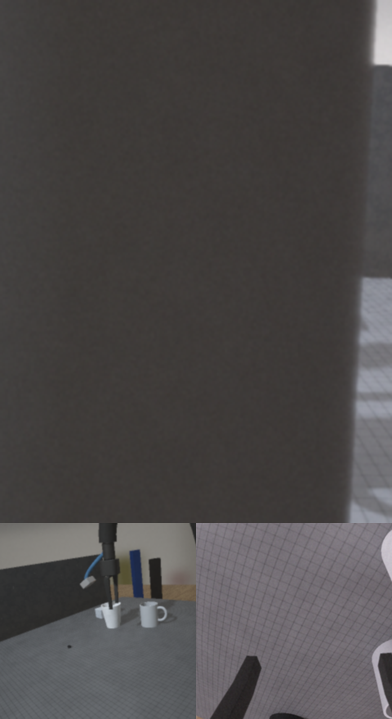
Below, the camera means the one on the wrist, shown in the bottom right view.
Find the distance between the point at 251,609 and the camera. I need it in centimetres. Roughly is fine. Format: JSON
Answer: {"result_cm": 24}
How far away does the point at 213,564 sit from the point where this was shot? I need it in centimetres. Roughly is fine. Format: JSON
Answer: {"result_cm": 22}
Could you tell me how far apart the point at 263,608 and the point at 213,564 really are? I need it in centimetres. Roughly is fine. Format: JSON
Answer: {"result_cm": 9}
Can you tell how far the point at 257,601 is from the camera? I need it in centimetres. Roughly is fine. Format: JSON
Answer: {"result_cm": 24}
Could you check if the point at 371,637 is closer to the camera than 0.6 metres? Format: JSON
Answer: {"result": true}
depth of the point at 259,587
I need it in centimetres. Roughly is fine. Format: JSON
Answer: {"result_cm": 22}
